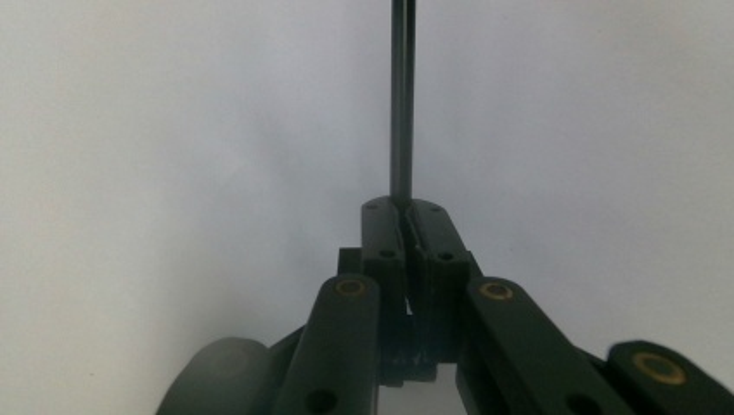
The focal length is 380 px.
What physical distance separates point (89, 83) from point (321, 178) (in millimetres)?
100

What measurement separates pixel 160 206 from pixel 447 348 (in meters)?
0.123

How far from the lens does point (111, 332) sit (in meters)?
0.151

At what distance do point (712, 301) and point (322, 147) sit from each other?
14.0cm

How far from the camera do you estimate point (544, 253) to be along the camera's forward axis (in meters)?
0.129

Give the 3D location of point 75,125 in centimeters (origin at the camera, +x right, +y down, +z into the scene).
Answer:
(-11.5, -3.2, 14.7)

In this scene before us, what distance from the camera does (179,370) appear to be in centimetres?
14.8

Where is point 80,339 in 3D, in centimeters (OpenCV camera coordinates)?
(-11.7, 5.5, 15.3)

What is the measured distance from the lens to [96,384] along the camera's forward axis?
153 millimetres

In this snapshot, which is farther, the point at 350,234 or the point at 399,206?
the point at 350,234

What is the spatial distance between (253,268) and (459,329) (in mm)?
92

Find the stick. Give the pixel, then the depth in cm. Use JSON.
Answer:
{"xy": [402, 104], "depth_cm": 8.3}

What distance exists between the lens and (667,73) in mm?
121

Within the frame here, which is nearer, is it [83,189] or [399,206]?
[399,206]

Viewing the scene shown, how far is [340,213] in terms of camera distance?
0.136m

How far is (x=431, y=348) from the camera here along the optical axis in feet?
0.239

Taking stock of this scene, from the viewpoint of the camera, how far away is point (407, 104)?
0.274 ft

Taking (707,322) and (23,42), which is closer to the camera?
(707,322)
